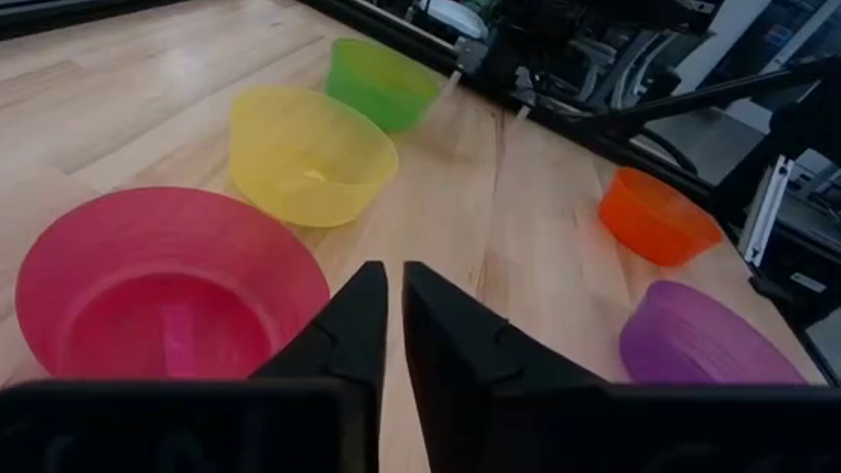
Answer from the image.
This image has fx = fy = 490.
Does the left side of the frame lie nearer to the purple bowl near <691, 342> than the right side does?
No.
For the purple bowl near <691, 342> to come early in a sideways sweep across the picture, which side should the sweep start on, right or left?
Right.
In a left-to-right scan of the image, is the orange bowl near <660, 224> met before or after the midpoint?
After.
